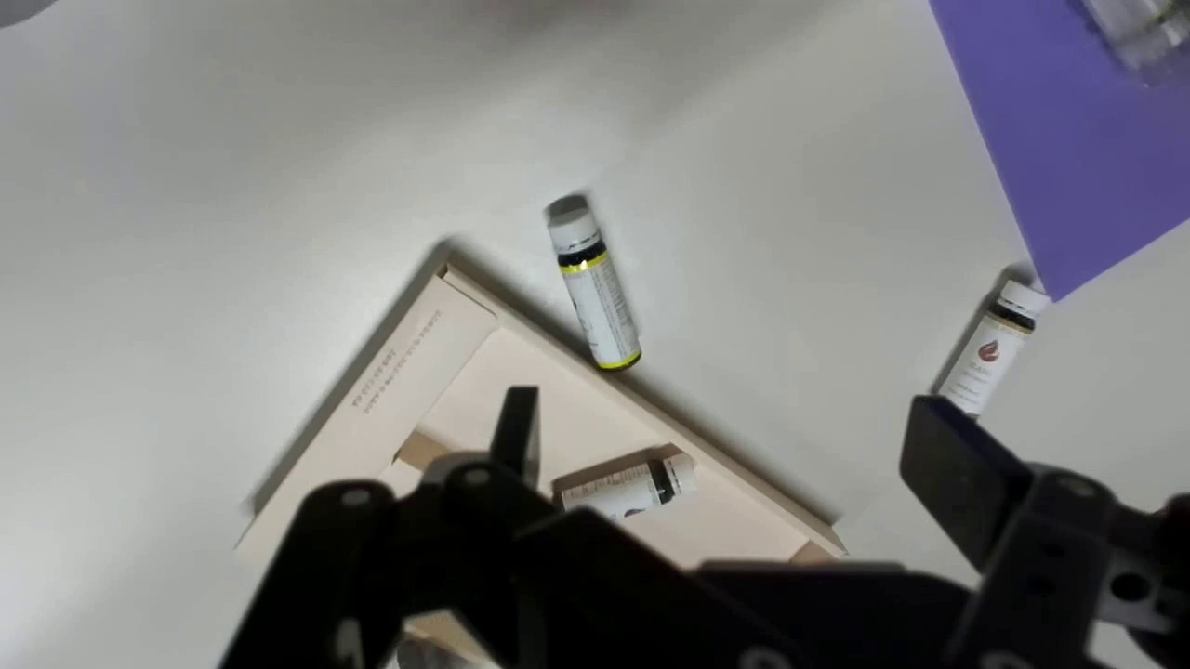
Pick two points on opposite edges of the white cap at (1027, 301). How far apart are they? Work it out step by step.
True span ≈ 2.3 cm
Edges: (1003, 289), (1043, 309)
Apparent span = √((1043 - 1003)² + (309 - 289)²) = 45 px
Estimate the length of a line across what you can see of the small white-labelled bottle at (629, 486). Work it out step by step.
True span ≈ 2.4 cm
Edges: (623, 470), (638, 512)
Apparent span = √((638 - 623)² + (512 - 470)²) = 45 px
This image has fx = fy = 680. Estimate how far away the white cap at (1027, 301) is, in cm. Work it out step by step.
Depth = focal length × true span / apparent span = 680 × 2.3 / 45 = 34.8 cm
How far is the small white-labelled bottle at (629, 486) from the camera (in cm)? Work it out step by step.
Depth = focal length × true span / apparent span = 680 × 2.4 / 45 = 36.3 cm
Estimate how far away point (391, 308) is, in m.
0.334
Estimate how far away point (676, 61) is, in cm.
30.6
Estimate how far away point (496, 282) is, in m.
0.335
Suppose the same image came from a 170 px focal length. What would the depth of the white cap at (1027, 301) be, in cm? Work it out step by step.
Depth = focal length × true span / apparent span = 170 × 2.3 / 45 = 8.7 cm
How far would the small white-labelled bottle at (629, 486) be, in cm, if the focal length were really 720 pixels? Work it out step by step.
Depth = focal length × true span / apparent span = 720 × 2.4 / 45 = 38.4 cm
